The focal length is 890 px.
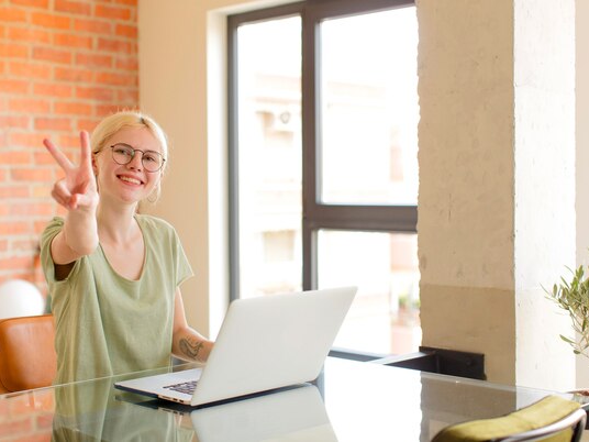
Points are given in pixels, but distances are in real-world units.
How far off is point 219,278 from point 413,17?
152 centimetres

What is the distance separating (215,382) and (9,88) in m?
2.76

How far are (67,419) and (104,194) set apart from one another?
845 mm

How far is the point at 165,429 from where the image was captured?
1.51 metres

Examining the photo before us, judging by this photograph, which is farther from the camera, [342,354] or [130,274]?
[342,354]

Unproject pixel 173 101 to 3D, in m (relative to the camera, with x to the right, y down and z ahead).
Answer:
(-0.60, -0.59, 4.36)

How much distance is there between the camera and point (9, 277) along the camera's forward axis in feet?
13.1

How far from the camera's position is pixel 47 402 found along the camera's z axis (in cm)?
173

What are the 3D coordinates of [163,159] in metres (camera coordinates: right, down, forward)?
(-0.35, -0.16, 2.37)

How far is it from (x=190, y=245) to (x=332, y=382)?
2.45 meters

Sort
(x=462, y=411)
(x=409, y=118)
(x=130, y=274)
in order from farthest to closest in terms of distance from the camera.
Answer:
(x=409, y=118), (x=130, y=274), (x=462, y=411)

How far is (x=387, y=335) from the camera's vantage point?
16.1 ft

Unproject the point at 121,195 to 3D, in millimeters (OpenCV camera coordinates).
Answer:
(-444, -66, 2269)

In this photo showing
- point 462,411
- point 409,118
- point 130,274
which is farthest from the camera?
point 409,118

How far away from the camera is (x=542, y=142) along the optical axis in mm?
2531

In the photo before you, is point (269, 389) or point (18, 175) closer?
point (269, 389)

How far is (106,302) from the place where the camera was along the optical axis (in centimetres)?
225

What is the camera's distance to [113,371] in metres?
2.29

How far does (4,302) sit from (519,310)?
229 centimetres

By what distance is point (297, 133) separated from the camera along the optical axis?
4.17 meters

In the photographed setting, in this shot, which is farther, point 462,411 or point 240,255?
point 240,255

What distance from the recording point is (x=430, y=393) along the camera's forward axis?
71.4 inches

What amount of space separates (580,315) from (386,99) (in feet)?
6.40
